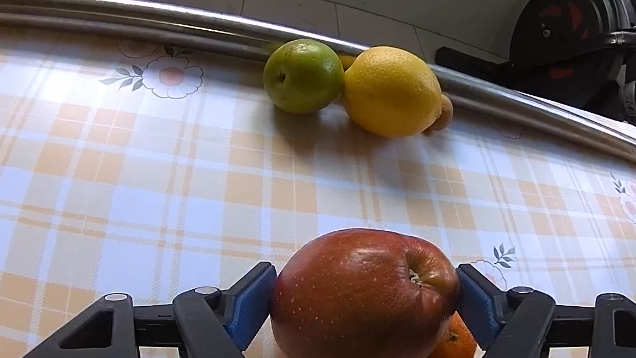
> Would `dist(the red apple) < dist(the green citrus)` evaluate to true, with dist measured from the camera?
yes
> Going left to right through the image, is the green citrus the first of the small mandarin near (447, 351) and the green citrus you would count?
yes
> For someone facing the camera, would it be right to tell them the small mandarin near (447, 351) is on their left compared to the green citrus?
yes
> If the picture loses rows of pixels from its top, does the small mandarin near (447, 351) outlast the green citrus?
yes
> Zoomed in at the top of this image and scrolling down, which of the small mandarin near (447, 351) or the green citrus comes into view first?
the green citrus
